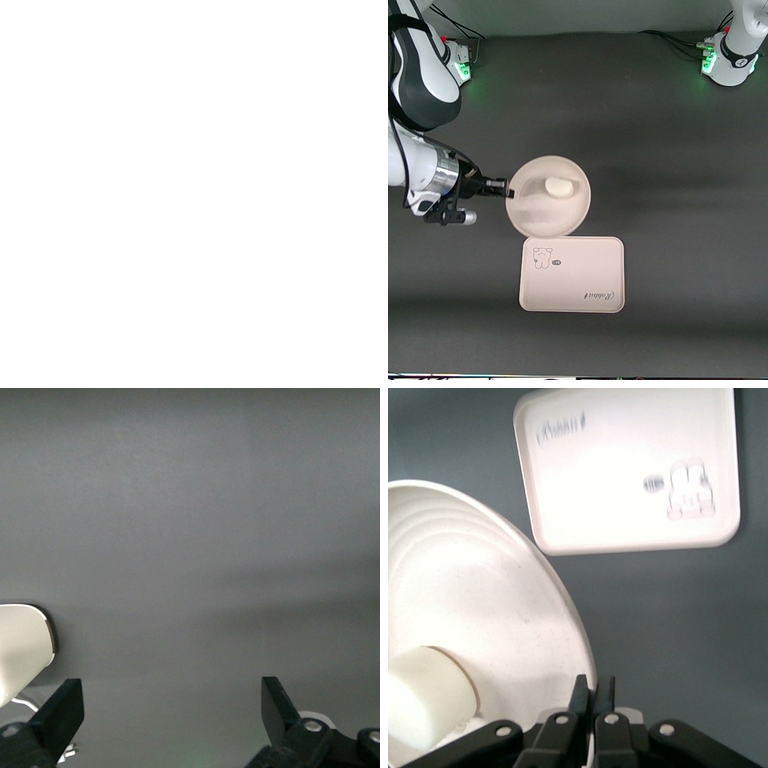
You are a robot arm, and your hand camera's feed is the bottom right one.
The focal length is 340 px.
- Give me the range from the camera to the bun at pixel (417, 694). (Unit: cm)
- roughly 18.1 cm
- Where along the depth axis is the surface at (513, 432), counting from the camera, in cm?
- roughly 50.7 cm
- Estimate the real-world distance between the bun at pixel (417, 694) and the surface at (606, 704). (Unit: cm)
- roughly 10.7 cm
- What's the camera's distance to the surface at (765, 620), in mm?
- roughly 378 mm
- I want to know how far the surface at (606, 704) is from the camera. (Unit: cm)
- roughly 13.2 cm
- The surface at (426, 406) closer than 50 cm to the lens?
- nope
